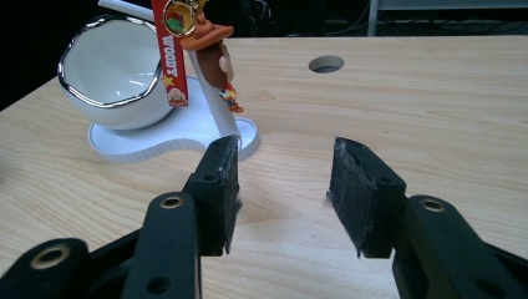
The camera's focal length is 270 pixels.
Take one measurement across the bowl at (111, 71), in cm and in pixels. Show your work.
True size ≈ 12.4 cm
Opposite edges: (99, 17), (123, 128)
Size in the image = sqrt((123 - 99)^2 + (128 - 17)^2) = 114 px
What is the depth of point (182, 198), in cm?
7.2
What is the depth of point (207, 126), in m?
0.312
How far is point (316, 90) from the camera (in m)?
0.345
